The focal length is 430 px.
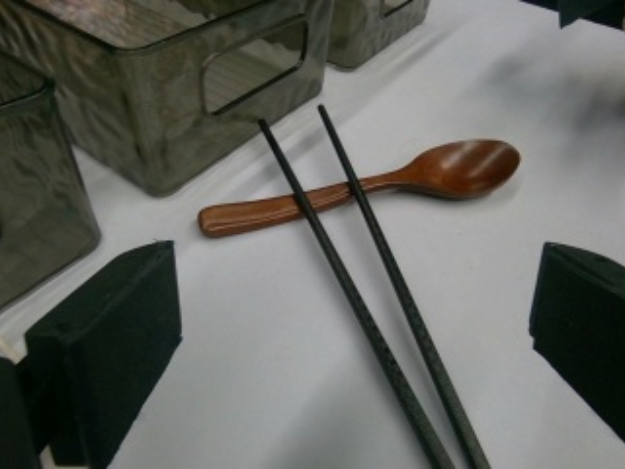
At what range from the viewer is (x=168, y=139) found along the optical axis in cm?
19.7

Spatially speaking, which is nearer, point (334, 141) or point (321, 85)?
point (334, 141)

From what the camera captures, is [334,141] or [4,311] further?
[334,141]

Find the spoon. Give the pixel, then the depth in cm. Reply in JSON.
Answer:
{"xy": [374, 186], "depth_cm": 22.4}

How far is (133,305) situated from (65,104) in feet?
0.589

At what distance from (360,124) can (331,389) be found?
0.180 m

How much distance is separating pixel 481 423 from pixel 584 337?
0.097 metres

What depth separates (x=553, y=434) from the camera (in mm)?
158

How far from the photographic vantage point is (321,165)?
248 mm

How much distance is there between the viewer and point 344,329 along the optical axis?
0.179 m

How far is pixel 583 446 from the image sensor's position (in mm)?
156

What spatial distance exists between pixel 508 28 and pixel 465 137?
0.696ft

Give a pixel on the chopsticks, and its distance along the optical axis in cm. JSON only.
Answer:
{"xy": [358, 301], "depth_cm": 17.9}

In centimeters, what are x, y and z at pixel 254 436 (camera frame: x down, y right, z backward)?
(7.1, -2.0, -14.8)

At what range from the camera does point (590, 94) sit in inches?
13.51

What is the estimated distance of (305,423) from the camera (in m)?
0.152

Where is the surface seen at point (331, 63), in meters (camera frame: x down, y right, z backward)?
(-0.133, 0.015, -0.330)

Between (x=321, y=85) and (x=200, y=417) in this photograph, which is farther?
(x=321, y=85)

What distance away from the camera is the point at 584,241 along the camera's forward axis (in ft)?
0.751
